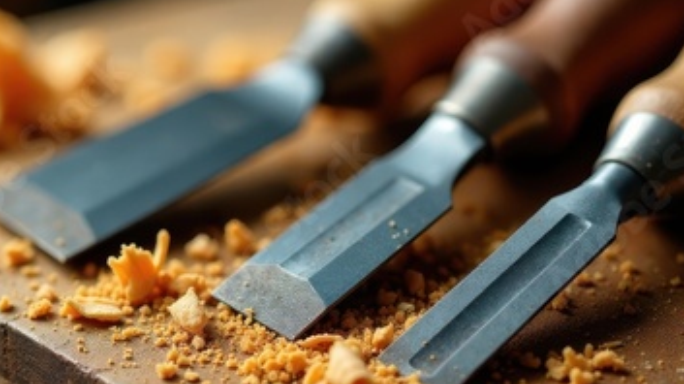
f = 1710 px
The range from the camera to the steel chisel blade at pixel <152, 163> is 38.6 centimeters.
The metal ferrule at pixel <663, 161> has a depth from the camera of 35.0 centimeters.
